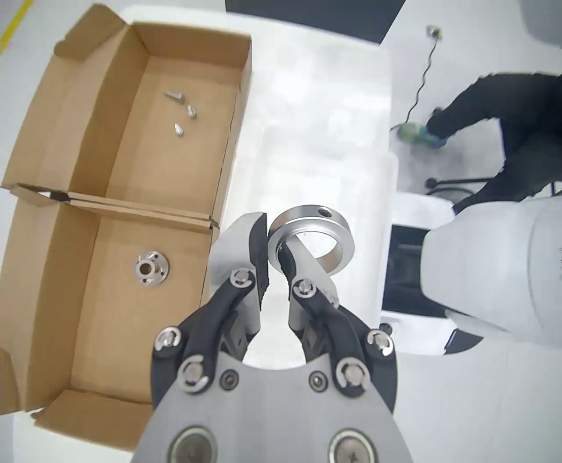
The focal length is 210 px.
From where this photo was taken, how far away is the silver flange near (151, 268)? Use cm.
33.6
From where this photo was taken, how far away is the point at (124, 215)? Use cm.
31.1
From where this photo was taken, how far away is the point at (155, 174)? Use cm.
36.3
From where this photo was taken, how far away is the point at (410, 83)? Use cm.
124.9
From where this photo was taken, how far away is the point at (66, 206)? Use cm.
29.3
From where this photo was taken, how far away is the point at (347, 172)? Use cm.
38.8
